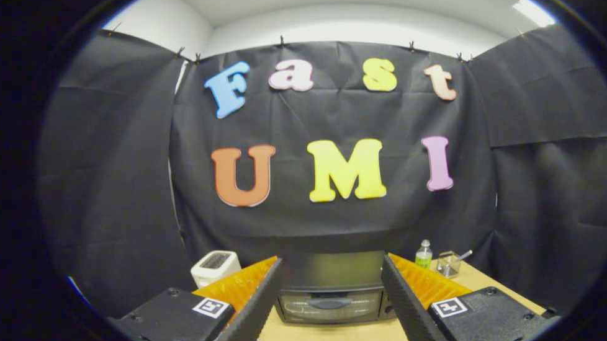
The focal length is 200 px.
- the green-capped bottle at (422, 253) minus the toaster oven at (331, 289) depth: 0.142 m
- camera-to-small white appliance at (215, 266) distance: 0.550 m
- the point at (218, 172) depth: 0.882 m
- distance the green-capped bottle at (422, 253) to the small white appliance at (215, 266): 0.720 m
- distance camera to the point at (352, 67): 0.898 m
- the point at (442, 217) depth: 0.790 m
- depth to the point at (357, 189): 0.848 m
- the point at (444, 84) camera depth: 0.833 m
